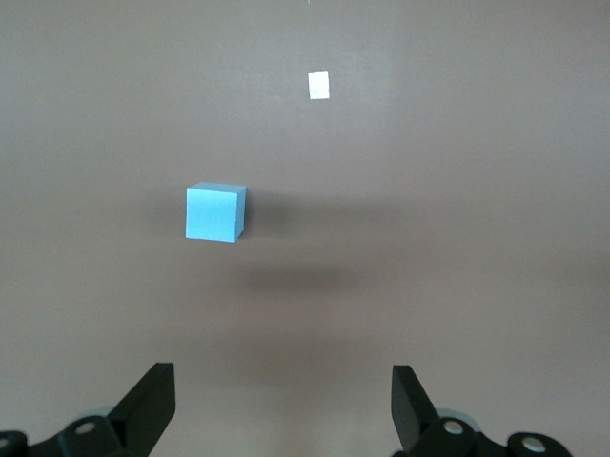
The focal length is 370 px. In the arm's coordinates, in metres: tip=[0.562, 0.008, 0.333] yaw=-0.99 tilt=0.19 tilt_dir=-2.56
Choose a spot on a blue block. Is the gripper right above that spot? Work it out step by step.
Blue block: at (214, 205)
Spot straight below the gripper: (299, 208)
Error right in the image ≈ -0.098 m
Error up in the image ≈ 0.018 m
Image right, in the arm's axes = (cos(yaw), sin(yaw)) = (cos(-0.99), sin(-0.99)) = (0.549, -0.836)
Image up, in the arm's axes = (-sin(yaw), cos(yaw)) = (0.836, 0.549)
Move = error right × image right + error up × image up = -0.098 × (0.549, -0.836) + 0.018 × (0.836, 0.549) = (-0.039, 0.092) m
New position = tip + move = (0.562, 0.008) + (-0.039, 0.092) = (0.523, 0.100) m
Length of the move = √((-0.039)² + 0.092²) = 0.100 m
Lined up (within 0.02 m)? 0.100 ≥ 0.02, so no
